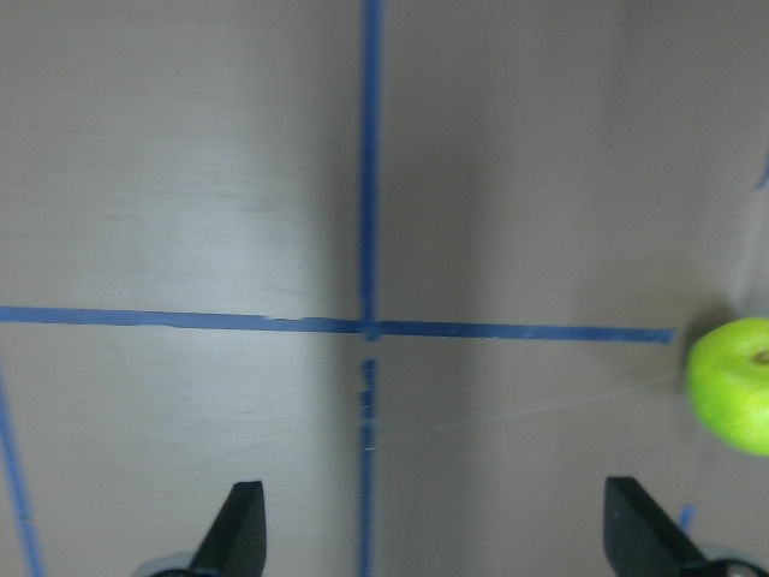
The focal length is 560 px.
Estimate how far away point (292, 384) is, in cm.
36.6
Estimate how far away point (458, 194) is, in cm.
33.0
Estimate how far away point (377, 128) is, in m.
0.315
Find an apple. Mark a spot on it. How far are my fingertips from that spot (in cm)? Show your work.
Where the fingertips would meet: at (430, 490), depth ≈ 16.0 cm
Apple: at (727, 367), depth ≈ 32.3 cm
Ahead = object depth - fingertip depth = 32.3 - 16.0 = 16.3 cm
Right of the fingertips ≈ 18.5 cm
Down from the fingertips ≈ -1.3 cm
Total distance = √(ahead² + right² + down²) = √(16.3² + 18.5² + (-1.3)²) = 24.7 cm
